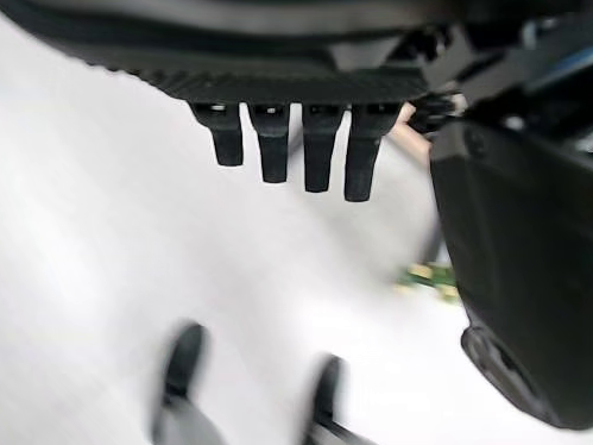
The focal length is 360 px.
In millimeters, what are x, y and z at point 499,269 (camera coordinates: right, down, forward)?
(35, 8, 64)

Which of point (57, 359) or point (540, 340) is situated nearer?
point (540, 340)

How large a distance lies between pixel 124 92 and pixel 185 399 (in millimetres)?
555

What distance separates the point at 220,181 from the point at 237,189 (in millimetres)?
36

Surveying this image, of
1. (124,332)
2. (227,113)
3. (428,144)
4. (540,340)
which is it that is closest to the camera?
(540,340)

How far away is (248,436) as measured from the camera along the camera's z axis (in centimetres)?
61.3

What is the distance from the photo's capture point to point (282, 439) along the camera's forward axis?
0.631 meters

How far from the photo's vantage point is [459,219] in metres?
0.067

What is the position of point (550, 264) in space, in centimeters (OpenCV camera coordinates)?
(3.9, 0.6, 5.6)

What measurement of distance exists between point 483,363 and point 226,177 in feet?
2.159

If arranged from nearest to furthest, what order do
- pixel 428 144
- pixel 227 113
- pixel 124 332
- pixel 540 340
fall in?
1. pixel 540 340
2. pixel 227 113
3. pixel 428 144
4. pixel 124 332

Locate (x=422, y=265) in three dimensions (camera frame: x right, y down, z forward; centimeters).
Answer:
(28.7, 9.8, 83.3)

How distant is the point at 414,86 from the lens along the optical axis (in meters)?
0.068

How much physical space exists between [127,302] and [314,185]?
0.535 metres

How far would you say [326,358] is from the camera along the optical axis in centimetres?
69.6

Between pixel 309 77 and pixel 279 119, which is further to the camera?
pixel 279 119

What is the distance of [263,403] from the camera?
635 millimetres

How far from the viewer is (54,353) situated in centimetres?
54.5

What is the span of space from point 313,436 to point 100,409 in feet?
1.158

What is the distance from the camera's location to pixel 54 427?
0.523 metres

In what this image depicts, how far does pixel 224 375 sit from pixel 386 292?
1.215 feet

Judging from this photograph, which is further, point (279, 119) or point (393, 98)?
point (279, 119)

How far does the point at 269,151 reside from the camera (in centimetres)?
15.6
